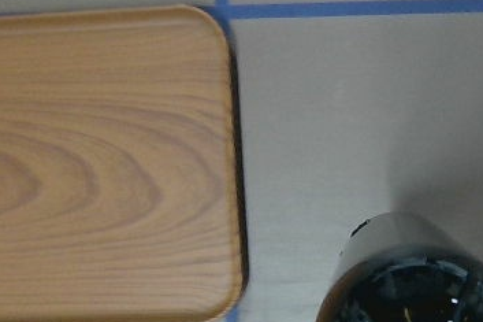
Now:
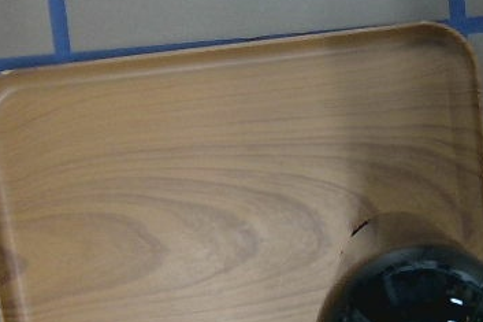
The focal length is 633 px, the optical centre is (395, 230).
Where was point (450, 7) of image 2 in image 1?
out of view
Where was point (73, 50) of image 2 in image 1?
out of view
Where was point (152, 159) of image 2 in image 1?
out of view
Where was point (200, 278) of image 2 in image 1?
out of view
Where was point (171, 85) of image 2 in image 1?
out of view
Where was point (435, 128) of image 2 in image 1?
[194, 98]
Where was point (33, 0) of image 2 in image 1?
out of view
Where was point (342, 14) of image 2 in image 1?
out of view
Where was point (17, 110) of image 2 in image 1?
out of view
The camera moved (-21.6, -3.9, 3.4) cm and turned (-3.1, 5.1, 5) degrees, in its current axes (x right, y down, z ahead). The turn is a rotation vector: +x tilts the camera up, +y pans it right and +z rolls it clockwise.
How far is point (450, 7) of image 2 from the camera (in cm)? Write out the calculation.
Same point in image 1: out of view, so can't triangulate
Depth by eye ≈ 39.2 cm
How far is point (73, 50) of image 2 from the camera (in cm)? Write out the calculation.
Same point in image 1: out of view, so can't triangulate
Depth by eye ≈ 38.5 cm
